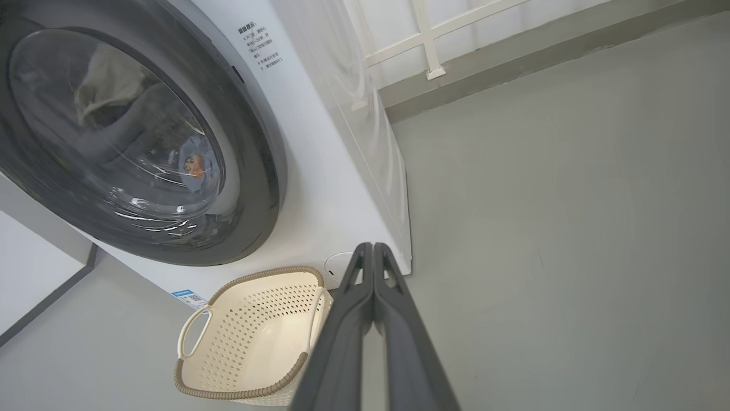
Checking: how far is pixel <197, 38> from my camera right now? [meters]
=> Estimated at 0.254 meters.
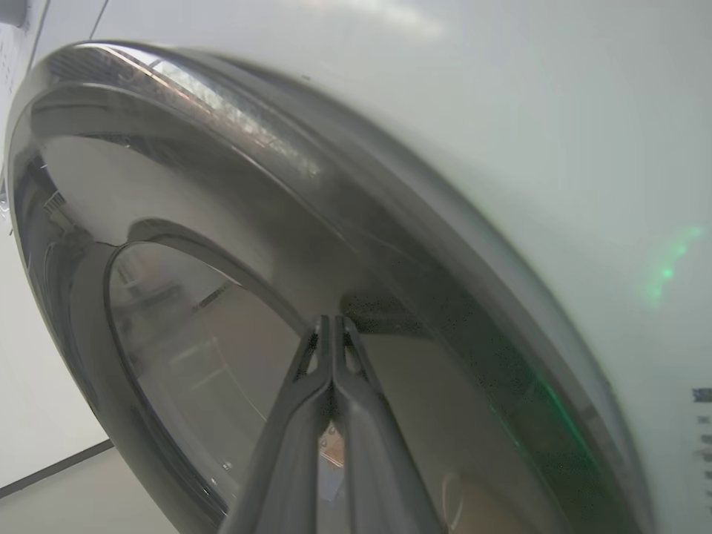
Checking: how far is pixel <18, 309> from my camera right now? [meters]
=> Estimated at 1.220 meters.
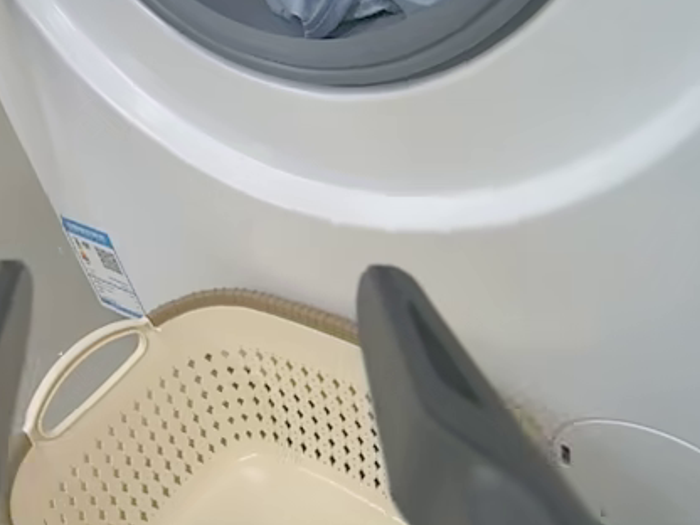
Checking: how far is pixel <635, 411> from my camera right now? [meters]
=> Estimated at 0.414 meters.
